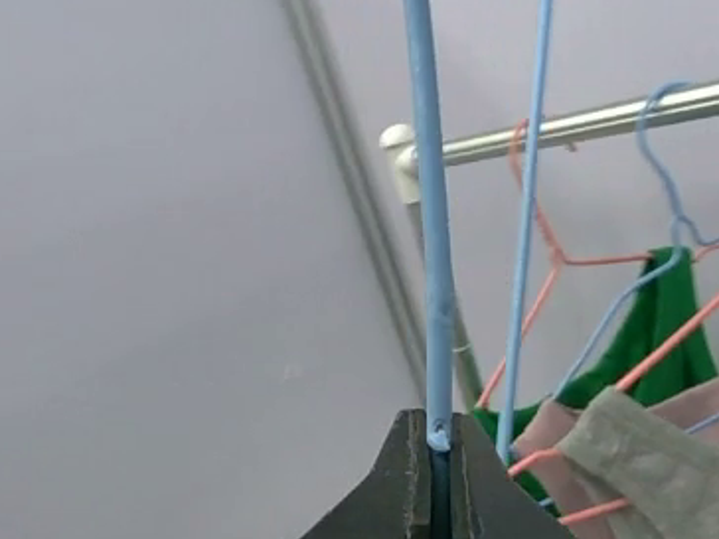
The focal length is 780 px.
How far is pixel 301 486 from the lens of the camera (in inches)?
38.86

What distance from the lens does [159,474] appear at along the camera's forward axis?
34.78 inches

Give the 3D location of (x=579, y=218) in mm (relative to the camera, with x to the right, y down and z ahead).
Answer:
(230, -54, 794)

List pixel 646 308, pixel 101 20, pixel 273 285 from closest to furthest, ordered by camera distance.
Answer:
pixel 646 308, pixel 101 20, pixel 273 285

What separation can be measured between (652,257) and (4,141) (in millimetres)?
626

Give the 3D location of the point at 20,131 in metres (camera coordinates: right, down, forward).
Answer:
(-0.333, -0.135, 0.819)

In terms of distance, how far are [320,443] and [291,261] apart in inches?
9.39

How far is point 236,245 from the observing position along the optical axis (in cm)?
94.8

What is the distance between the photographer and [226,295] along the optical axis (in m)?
0.937

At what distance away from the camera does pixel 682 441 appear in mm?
398

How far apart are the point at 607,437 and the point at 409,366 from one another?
70.0cm

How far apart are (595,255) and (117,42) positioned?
55.6cm

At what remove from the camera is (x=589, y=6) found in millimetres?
692

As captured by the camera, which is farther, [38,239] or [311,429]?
[311,429]

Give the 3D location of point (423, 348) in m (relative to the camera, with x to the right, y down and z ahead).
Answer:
(0.090, 0.111, 1.073)

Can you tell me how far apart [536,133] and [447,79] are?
0.371 metres

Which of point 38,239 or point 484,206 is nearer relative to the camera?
point 38,239

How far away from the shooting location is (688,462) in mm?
400

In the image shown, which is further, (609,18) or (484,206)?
(484,206)

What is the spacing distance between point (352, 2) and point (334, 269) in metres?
0.327

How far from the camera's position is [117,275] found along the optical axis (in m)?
0.867

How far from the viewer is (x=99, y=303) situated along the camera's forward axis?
0.855 metres

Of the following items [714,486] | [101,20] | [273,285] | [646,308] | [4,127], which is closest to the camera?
[714,486]
